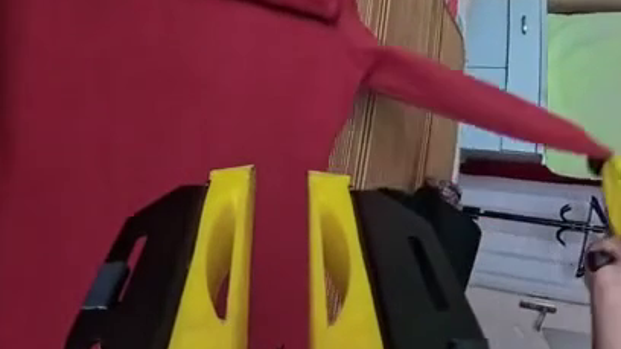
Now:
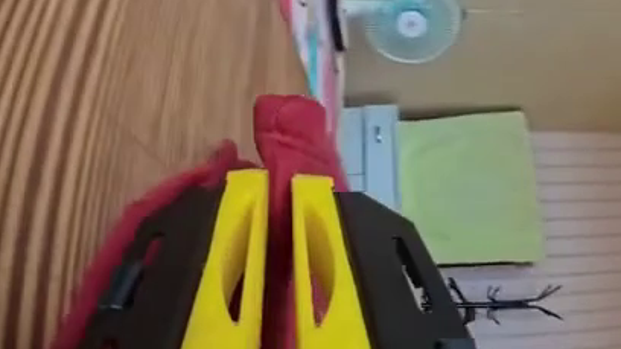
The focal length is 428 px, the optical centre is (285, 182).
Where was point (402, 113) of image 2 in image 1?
[552, 4]
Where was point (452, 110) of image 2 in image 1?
[610, 5]
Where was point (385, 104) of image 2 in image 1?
out of view
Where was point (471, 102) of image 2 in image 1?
out of view
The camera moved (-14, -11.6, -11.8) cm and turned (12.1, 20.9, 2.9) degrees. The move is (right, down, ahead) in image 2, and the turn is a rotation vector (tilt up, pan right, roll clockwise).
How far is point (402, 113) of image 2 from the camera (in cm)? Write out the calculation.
Same point in image 1: (552, 4)
Lens distortion: too large to triangulate
Estimated depth ≈ 280.1 cm
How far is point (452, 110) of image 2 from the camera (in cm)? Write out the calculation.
Same point in image 1: (610, 5)
Lens distortion: too large to triangulate
Estimated depth ≈ 273.0 cm
